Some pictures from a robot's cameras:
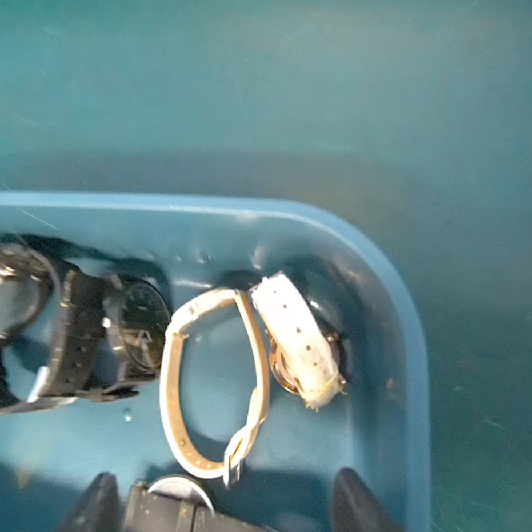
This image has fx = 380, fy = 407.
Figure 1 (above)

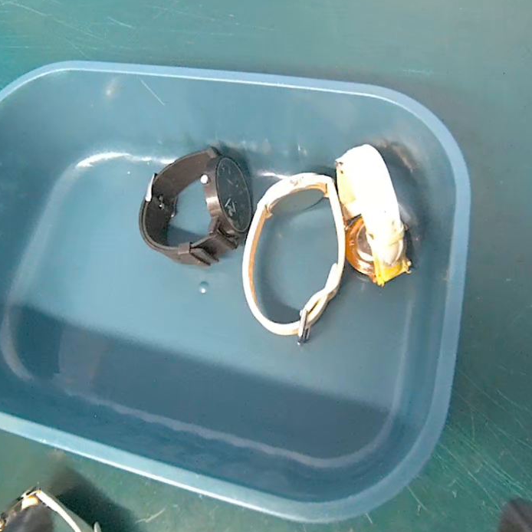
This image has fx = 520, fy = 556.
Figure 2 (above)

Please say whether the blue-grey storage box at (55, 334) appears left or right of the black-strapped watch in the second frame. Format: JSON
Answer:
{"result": "left"}
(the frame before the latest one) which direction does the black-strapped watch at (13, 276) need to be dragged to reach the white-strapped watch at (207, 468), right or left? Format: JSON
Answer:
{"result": "right"}
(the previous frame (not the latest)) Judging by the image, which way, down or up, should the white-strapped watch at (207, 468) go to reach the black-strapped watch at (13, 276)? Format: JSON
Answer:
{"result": "up"}
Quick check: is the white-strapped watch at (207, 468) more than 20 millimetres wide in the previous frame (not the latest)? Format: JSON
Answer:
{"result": true}
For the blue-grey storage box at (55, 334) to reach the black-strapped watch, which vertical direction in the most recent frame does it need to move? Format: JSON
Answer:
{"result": "up"}
